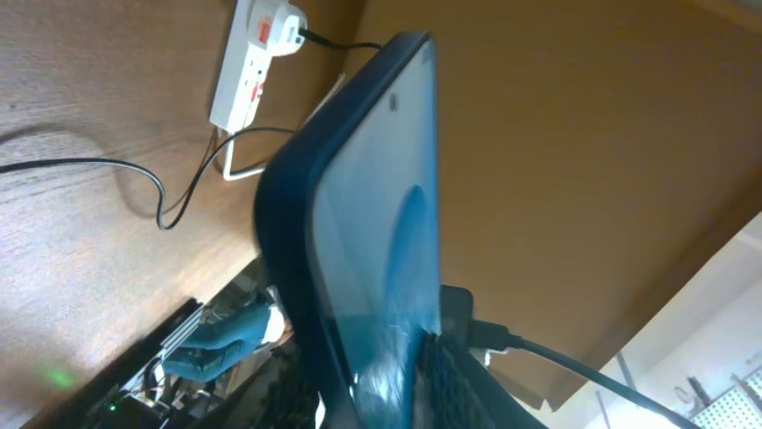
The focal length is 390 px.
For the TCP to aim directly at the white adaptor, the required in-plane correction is 108 mm left and 76 mm up.
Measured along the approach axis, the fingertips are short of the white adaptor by 336 mm.
